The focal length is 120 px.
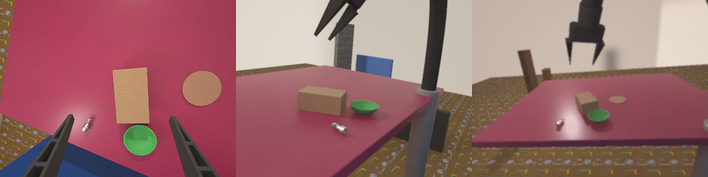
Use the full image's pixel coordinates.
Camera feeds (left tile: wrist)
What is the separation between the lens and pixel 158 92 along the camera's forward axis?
304 millimetres

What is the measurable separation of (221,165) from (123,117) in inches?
11.26

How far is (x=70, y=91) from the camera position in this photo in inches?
13.57

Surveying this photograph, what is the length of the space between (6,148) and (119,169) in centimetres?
177.5

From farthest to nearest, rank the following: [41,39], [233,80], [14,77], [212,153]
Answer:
[14,77] > [41,39] > [212,153] > [233,80]

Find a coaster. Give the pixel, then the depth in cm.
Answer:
(202,88), 28.3 cm

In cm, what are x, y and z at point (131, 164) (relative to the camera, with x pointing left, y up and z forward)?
(-3.8, -22.4, 34.3)

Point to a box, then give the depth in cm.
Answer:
[131, 96], 26.2 cm

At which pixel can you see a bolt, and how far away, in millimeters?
[87, 125], 333 millimeters

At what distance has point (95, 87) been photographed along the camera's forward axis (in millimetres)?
330

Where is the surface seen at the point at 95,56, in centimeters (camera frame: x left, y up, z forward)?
(6.1, 8.6, 31.9)

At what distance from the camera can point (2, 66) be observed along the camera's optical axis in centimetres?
142.0

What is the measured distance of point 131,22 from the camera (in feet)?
0.963

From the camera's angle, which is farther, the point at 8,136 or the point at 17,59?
the point at 8,136

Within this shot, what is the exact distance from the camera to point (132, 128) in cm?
31.8

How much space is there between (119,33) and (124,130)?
26.3cm

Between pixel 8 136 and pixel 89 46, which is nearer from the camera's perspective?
pixel 89 46

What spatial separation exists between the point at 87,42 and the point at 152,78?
19.9cm

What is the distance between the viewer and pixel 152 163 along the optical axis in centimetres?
33.1

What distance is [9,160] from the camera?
62.67 inches

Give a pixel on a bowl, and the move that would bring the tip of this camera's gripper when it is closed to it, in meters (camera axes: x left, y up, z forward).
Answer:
(140, 140), offset (-0.059, -0.115, 0.209)
